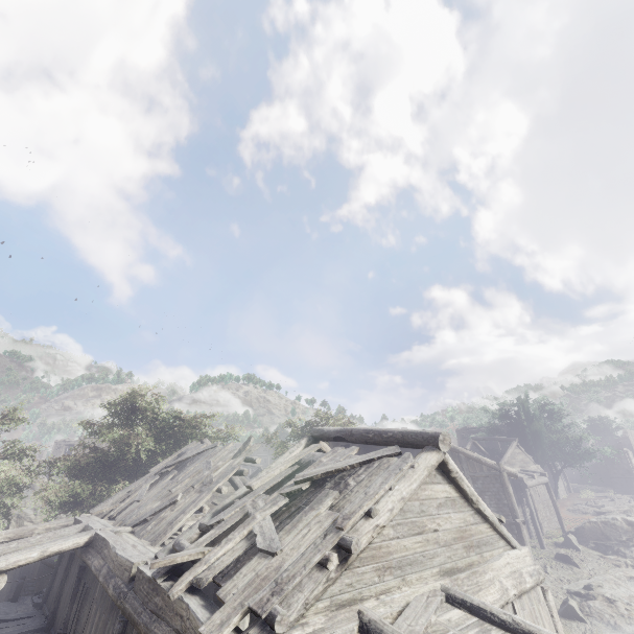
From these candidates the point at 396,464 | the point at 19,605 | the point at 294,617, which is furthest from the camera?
the point at 19,605

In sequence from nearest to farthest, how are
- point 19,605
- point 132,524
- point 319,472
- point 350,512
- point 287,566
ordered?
point 287,566, point 350,512, point 319,472, point 132,524, point 19,605

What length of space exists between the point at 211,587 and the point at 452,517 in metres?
12.0

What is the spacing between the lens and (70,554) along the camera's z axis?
1161 centimetres

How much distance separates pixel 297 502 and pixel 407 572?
242 centimetres

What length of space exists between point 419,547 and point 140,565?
240 inches

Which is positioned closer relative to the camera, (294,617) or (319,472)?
(294,617)

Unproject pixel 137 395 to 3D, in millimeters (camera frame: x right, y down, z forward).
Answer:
(-12435, 5711, 23228)

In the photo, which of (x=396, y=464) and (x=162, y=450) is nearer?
(x=396, y=464)

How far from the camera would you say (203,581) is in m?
5.45

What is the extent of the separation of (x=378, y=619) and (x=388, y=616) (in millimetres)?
596

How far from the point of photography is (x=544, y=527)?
30.9 m

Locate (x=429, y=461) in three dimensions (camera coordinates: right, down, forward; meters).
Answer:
(2.39, 3.14, 7.00)

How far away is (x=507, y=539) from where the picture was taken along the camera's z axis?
28.1 ft

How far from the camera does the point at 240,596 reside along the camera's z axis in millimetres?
4781

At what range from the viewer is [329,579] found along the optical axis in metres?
4.93

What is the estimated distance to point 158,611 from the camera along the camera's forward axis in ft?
18.7

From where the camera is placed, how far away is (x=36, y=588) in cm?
2326

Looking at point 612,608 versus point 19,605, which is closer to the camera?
point 19,605

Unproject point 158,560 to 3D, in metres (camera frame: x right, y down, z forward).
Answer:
(-2.87, 4.48, 6.01)

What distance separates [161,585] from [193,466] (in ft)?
27.8

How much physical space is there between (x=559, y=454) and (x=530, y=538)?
561 inches

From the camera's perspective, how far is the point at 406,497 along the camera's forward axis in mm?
6328
